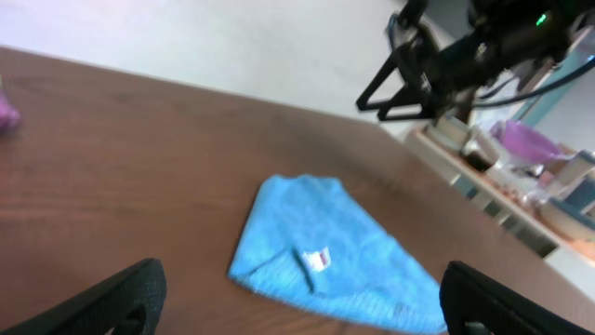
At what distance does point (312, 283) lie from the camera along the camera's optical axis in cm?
33.2

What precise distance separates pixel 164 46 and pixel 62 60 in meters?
0.170

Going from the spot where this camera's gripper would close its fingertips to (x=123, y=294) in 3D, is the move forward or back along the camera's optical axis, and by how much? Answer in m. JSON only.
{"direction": "back", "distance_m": 0.021}

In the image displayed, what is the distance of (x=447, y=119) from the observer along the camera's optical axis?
53.93 inches

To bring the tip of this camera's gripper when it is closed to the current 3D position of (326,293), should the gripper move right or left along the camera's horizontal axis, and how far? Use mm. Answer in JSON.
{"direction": "right", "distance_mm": 31}

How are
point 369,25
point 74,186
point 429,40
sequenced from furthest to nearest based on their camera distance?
1. point 369,25
2. point 429,40
3. point 74,186

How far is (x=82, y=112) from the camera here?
0.400 m

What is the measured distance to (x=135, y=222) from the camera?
0.997ft

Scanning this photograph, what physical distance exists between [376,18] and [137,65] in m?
0.633

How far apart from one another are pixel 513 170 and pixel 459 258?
1.044 meters

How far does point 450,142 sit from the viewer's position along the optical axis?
4.462 feet

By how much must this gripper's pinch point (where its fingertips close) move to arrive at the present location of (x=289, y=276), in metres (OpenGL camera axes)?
(-0.010, -0.085, -0.236)

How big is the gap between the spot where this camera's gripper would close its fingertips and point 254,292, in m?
0.233

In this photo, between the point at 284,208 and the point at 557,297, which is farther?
the point at 557,297

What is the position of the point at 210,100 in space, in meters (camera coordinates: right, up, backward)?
(-0.184, 0.140, -0.620)

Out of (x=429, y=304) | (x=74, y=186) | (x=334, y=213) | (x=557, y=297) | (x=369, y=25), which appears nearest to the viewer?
(x=74, y=186)

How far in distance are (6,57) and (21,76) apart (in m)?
0.054

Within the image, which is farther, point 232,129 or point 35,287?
point 232,129

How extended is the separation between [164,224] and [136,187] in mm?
61

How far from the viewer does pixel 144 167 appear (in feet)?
1.223

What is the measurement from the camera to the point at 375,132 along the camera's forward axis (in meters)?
1.016

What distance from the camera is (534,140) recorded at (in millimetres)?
1610

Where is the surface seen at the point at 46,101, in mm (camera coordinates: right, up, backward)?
(-326, 85, -385)

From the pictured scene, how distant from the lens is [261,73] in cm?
74.7

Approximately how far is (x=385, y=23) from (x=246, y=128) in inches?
22.36

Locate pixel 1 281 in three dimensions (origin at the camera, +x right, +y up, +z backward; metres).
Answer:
(-0.213, -0.081, -0.214)

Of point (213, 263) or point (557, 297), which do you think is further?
point (557, 297)
